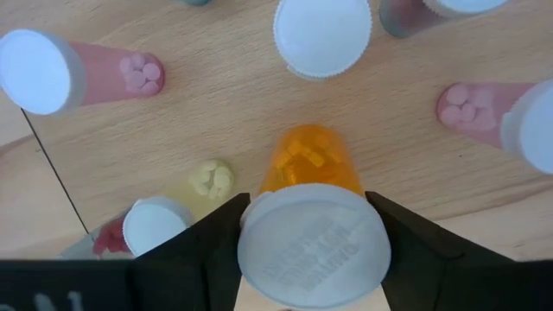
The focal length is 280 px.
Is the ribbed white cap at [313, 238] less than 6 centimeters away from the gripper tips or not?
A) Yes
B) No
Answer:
A)
